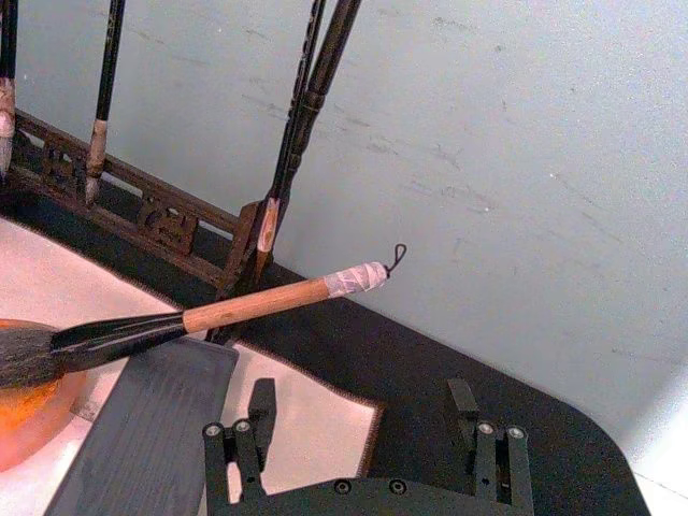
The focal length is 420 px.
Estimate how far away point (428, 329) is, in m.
0.47
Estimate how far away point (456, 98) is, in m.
0.39
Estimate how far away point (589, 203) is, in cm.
38.5
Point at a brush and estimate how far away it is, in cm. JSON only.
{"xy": [37, 357], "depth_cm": 22.6}
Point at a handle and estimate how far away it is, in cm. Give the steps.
Location: (361, 278)
Opposite edges: (183, 323), (386, 272)
Size in pixels = sqrt((386 - 183)^2 + (323 - 272)^2) = 209 px
Physical size: about 11.6 cm
Depth = focal length * physical size / size in pixels = 420 * 11.6 / 209 = 23.3 cm
